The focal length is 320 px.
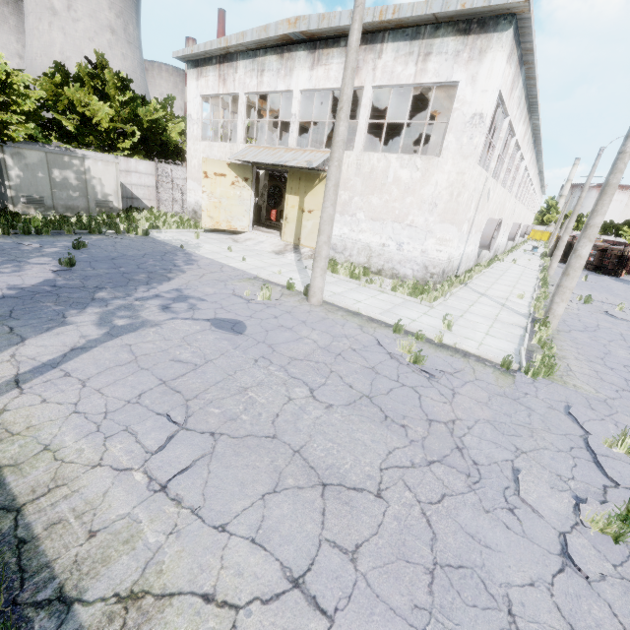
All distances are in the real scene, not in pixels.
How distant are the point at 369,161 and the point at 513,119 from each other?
8.20 m

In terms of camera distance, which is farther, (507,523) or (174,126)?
(174,126)

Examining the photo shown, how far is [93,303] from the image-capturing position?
7824mm

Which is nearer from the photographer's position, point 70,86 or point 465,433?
point 465,433

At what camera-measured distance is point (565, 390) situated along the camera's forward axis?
716 centimetres

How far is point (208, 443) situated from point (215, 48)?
21.9 meters

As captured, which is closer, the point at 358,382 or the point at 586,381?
the point at 358,382

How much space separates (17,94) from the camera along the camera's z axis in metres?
14.1

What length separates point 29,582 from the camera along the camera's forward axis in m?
2.62

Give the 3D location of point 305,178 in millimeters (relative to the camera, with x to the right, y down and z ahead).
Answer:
(-498, -7263, 16781)

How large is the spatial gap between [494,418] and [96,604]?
597cm

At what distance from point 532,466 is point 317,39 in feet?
61.5

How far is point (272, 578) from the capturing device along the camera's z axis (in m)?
2.90

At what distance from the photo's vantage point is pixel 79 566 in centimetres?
277

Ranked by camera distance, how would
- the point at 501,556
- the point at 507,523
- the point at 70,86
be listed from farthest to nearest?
the point at 70,86
the point at 507,523
the point at 501,556

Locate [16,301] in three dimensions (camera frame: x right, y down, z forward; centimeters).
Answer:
(-695, -31, 733)

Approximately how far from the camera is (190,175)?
22219 mm

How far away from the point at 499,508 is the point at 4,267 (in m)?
13.2

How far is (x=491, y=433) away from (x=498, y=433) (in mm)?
136

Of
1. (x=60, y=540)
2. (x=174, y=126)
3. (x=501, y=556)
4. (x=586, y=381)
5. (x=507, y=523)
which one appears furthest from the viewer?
(x=174, y=126)

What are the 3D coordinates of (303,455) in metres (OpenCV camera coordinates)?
(-0.15, 1.92, 4.30)

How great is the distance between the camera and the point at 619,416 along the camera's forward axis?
6.42 m

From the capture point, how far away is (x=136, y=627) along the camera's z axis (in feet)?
8.07
